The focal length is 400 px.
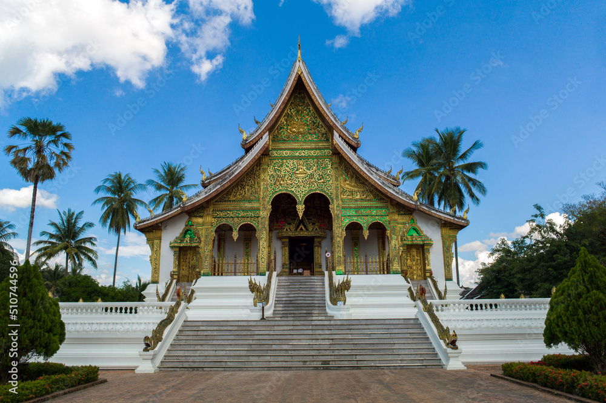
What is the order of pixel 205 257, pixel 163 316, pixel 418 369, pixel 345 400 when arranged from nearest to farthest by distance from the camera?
pixel 345 400
pixel 418 369
pixel 163 316
pixel 205 257

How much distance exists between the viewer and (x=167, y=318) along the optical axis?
10.4m

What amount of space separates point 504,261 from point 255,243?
12.8 metres

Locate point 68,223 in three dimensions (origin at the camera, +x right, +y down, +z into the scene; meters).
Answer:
(-17.19, 1.64, 29.39)

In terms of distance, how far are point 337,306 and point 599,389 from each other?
6804 mm

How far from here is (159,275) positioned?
15.9m

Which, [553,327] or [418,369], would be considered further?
[418,369]

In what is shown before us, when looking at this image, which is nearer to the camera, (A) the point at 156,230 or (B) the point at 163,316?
(B) the point at 163,316

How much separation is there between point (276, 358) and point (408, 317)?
418 cm

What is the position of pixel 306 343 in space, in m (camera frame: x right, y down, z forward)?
(0.08, 3.51, 9.89)

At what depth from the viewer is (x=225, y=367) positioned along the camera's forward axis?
29.7 feet

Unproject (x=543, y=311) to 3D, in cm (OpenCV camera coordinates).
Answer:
(646, 294, 1077)

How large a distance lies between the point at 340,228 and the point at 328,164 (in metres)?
2.63

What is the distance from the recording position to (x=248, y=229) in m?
17.4

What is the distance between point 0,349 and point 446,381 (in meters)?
7.54

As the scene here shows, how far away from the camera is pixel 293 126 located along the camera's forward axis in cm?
1669

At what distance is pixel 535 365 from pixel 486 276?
50.7 ft

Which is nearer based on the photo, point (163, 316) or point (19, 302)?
point (19, 302)

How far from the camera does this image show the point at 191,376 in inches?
330

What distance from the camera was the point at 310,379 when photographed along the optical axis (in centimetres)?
786

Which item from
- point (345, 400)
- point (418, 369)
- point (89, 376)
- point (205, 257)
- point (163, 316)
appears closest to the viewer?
point (345, 400)

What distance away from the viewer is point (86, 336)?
10.4 m

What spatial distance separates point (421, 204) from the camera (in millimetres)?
15766
